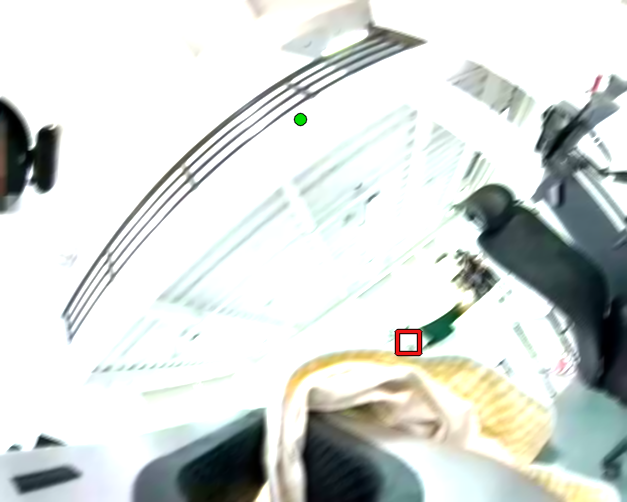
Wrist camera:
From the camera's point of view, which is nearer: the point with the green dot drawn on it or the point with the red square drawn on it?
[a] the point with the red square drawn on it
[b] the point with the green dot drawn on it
[b]
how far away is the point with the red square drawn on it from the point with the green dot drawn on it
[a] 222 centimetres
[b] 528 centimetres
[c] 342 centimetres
[b]
